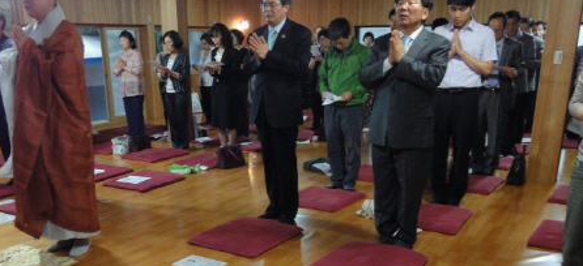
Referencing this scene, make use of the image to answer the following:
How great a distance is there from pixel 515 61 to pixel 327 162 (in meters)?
1.99

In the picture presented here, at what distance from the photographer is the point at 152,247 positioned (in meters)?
3.01

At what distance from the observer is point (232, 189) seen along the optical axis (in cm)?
432

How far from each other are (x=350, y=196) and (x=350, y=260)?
1.30 metres

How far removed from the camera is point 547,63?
4384 millimetres

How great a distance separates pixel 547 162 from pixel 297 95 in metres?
2.67

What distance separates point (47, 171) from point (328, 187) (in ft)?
7.77

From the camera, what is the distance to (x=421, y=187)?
276 cm

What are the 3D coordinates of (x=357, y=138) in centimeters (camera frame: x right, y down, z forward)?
(55, 5, 413)

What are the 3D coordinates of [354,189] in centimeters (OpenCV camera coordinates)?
(55, 50, 427)

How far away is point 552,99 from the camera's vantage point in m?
4.37

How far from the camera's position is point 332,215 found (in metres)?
3.59

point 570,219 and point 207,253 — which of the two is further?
point 207,253

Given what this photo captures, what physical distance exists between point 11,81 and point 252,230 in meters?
1.69

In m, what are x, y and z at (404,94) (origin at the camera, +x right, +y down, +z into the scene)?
(0.60, -0.20, 2.62)

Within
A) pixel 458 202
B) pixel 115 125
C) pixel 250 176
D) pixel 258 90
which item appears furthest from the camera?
pixel 115 125

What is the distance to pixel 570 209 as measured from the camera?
83.8 inches

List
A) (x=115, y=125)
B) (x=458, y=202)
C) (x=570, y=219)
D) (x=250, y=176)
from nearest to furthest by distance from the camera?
(x=570, y=219), (x=458, y=202), (x=250, y=176), (x=115, y=125)

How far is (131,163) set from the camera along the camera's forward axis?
5400mm

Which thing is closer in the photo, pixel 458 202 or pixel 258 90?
pixel 258 90

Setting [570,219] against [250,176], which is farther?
[250,176]

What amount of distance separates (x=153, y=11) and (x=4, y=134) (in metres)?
4.72

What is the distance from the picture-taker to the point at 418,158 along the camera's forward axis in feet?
8.82
